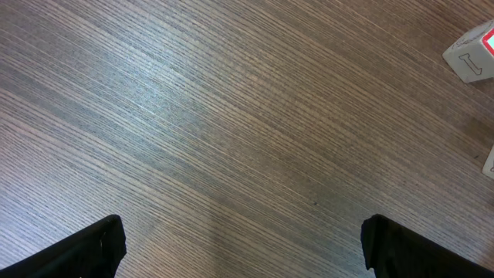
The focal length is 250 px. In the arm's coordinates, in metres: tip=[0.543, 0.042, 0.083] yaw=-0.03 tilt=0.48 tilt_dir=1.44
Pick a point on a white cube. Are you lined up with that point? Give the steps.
White cube: at (468, 56)
Spot straight below the gripper: (240, 186)
Gap right in the image ≈ 0.161 m
Gap up in the image ≈ 0.096 m
Image right, in the arm's axes = (cos(yaw), sin(yaw)) = (cos(-0.03), sin(-0.03)) = (1.000, -0.030)
Image up, in the arm's axes = (-sin(yaw), cos(yaw)) = (0.030, 1.000)
Move = gap right × image right + gap up × image up = 0.161 × (1.000, -0.030) + 0.096 × (0.030, 1.000) = (0.164, 0.091) m
Goal = tip + move = (0.543, 0.042) + (0.164, 0.091) = (0.707, 0.133) m
Distance to move = √(0.164² + 0.091²) = 0.188 m
Lined up (within 0.02 m)? 0.188 ≥ 0.02, so no
